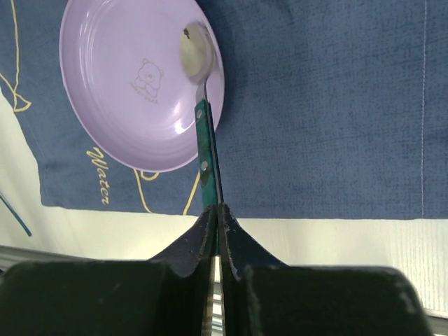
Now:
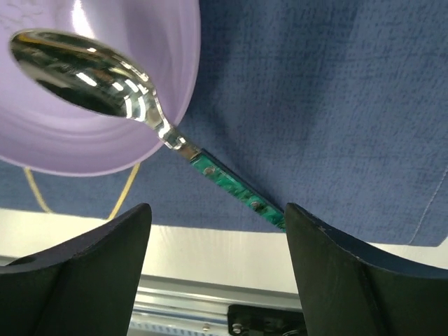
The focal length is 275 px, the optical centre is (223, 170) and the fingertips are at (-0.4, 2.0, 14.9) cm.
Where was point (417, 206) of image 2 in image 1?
[413, 175]
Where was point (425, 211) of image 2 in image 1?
[422, 178]
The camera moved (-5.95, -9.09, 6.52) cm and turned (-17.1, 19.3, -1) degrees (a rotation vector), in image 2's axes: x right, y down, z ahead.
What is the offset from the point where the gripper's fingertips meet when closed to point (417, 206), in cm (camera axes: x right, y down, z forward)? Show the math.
In image 1: (413, 175)
Lens distortion: small
Without the rotation = (413, 175) rotated by (17.1, -19.3, 1) degrees = (303, 98)
Parallax in x = 303 - 417 = -114 px
Pixels from centre = 303 - 223 = 80 px
Depth = (focal length * move right - pixels from centre * move ahead) / parallax = (275 * (-5.95) - 80 * 6.52) / (-114) = (-1636.25 - 521.6) / (-114) = -2157.85 / (-114) = 18.9 cm
Right of the camera ≈ 13.5 cm
Down from the camera ≈ 2.5 cm
Offset = (right, down, depth) - fingertips = (13.5, 2.5, 18.9) - (-0.4, 2.0, 14.9) = (13.9, 0.5, 4.0) cm
Between the fingers? no
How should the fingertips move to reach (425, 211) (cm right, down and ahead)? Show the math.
In image 1: (422, 178)
Lens distortion: small
Without the rotation = (422, 178) rotated by (17.1, -19.3, 1) degrees = (309, 101)
Parallax in x = 309 - 425 = -116 px
Pixels from centre = 309 - 223 = 86 px
Depth = (focal length * move right - pixels from centre * move ahead) / parallax = (275 * (-5.95) - 86 * 6.52) / (-116) = (-1636.25 - 560.72) / (-116) = -2196.97 / (-116) = 18.9 cm
Right of the camera ≈ 14.1 cm
Down from the camera ≈ 2.9 cm
Offset = (right, down, depth) - fingertips = (14.1, 2.9, 18.9) - (-0.4, 2.0, 14.9) = (14.5, 0.9, 4.0) cm
Between the fingers? no
